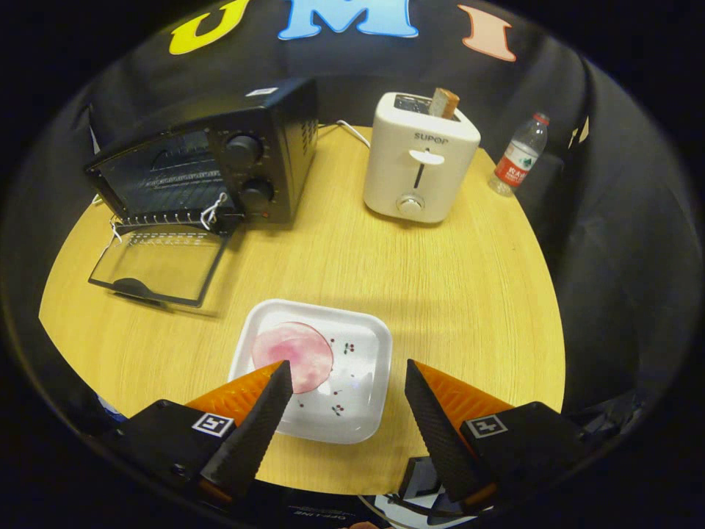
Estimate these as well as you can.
Compute the norm of the vector from the spot at (312, 172) to the pink food slice at pixel (292, 354). Use millimeters. Tell me briefly.
Answer:
About 349 mm apart.
Does the white plate at pixel (360, 353) appear closer to the camera than the round wooden table at pixel (438, 294) in this picture? (Y/N)
Answer:
Y
Range to the pink food slice at pixel (292, 354) (millimeters)? Answer in a sentence.
Answer:
It's 203 mm away.
How far from the round wooden table at pixel (438, 294) is the spot at (518, 397) (millimeters)? Tell me briefly.
Answer:
174 mm
How far is the spot at (448, 165) from where the picture was taken (millimeters)? Tell me briefly.
Answer:
221 mm.
Is the distance from the camera to the spot at (299, 96) smaller than the distance from the camera to the spot at (457, 422)? (Y/N)
Answer:
N
Given 40 mm, is the spot at (440, 431) nearer the camera than that? (Y/N)
Answer:
N
